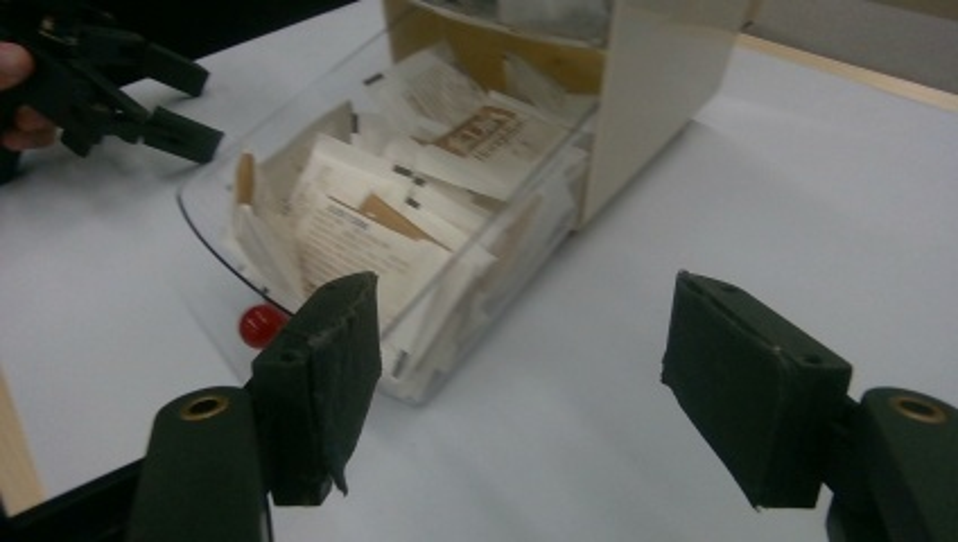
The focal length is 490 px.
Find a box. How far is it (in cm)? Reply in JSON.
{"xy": [649, 73], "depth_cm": 20.3}
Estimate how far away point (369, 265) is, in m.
0.176
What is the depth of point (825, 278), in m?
0.229
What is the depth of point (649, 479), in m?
0.174
